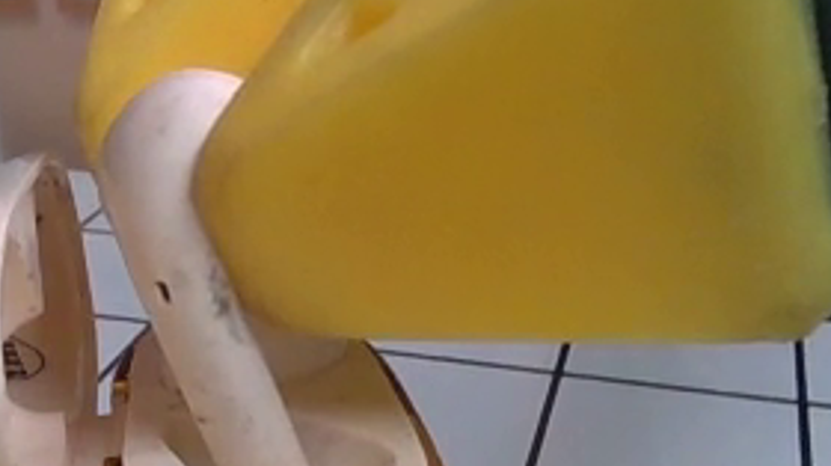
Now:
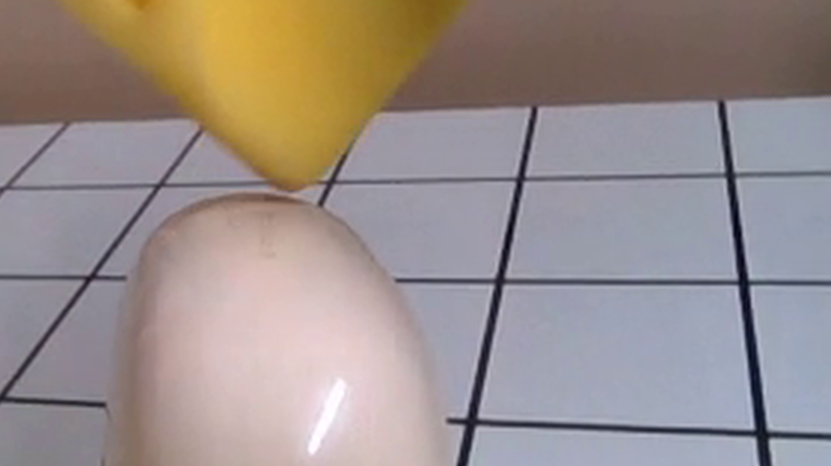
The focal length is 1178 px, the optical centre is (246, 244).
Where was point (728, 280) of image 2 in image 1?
[788, 399]
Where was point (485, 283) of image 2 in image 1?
[543, 373]
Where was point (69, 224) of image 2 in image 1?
hidden
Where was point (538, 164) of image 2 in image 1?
hidden
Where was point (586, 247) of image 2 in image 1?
[646, 351]
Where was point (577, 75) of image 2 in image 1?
hidden
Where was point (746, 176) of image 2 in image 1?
hidden
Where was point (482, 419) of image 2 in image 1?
out of view
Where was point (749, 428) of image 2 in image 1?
out of view
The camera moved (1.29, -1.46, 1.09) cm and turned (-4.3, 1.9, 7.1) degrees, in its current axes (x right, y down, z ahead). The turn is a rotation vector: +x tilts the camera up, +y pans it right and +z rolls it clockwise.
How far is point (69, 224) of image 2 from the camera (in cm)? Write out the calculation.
Match in image 1: hidden, so can't triangulate
Depth by eye ≈ 64.3 cm
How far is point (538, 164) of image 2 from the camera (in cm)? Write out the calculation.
Match in image 1: hidden, so can't triangulate
Depth by eye ≈ 61.5 cm
